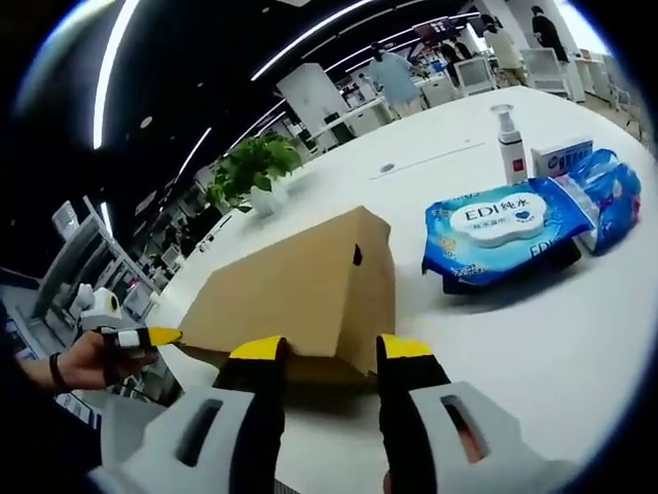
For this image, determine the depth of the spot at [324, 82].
4.41 metres
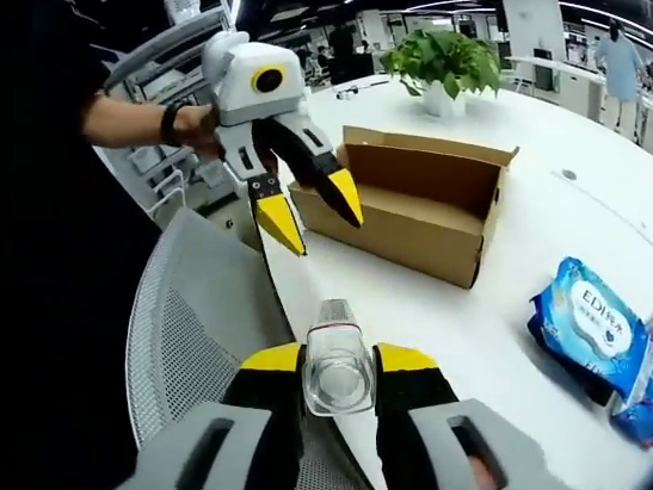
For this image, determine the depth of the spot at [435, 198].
0.39 metres
